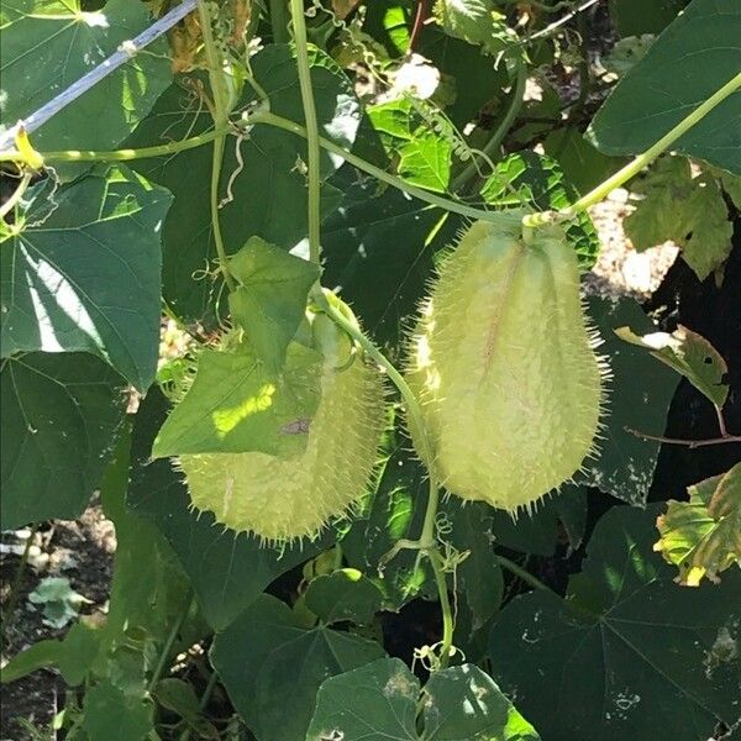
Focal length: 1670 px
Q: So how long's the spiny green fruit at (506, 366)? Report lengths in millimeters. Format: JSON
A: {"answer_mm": 138}
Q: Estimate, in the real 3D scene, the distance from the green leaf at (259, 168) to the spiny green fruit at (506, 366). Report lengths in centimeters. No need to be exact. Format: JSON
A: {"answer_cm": 19}
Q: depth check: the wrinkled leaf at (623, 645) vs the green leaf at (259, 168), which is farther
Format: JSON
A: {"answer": "wrinkled leaf"}
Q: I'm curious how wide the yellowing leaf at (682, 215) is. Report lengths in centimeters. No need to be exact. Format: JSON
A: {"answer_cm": 6}
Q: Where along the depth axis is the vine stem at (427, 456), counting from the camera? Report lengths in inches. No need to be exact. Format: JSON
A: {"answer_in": 31}
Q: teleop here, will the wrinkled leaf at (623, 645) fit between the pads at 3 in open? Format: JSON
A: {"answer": false}
